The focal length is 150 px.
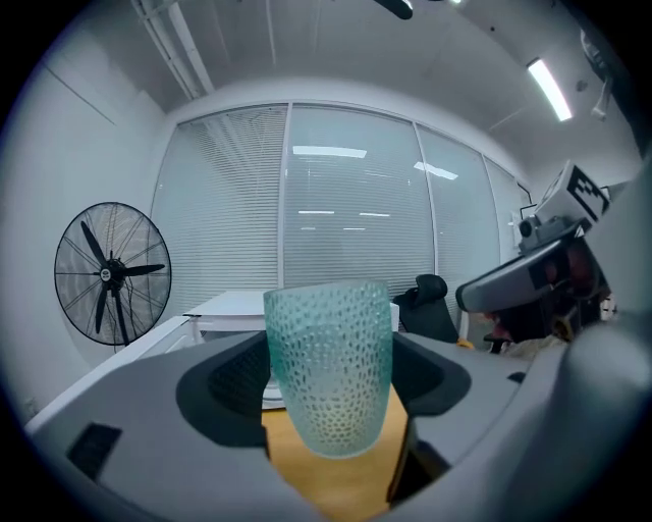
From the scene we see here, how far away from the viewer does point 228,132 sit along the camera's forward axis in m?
0.844

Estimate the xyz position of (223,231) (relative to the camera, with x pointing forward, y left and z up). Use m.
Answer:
(0.841, 0.650, 0.177)

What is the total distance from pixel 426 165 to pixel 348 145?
0.674m

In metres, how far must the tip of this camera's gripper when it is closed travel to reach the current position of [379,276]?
0.908

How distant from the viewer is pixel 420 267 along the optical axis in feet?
3.277

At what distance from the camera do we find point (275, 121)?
89.5 cm

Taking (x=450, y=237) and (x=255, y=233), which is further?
(x=450, y=237)

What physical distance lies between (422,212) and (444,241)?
0.297 metres

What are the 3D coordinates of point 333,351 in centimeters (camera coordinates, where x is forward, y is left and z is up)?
(5.3, -0.2, -3.4)

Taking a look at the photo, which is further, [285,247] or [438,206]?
[438,206]

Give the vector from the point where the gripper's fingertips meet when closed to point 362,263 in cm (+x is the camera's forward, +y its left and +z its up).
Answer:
(83.6, -20.4, 3.4)

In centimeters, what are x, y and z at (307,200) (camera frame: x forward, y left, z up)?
(91.3, 13.1, 37.4)

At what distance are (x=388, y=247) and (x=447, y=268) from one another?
0.566m

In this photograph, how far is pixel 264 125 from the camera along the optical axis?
34.77 inches

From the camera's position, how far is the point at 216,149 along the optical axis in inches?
32.76

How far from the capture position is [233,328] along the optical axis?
248mm

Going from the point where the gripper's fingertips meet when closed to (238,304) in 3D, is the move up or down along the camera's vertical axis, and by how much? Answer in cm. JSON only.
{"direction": "down", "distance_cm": 5.0}

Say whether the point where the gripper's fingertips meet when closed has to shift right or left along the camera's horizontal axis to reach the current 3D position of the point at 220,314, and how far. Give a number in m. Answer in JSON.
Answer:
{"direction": "left", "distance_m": 0.209}

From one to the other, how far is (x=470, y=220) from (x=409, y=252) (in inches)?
31.81

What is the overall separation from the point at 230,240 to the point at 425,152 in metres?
1.668

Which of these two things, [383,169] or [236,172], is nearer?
[236,172]

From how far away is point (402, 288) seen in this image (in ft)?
3.204

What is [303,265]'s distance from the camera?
90.4cm

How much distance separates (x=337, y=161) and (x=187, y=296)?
4.435 ft

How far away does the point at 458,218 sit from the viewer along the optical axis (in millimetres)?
1066
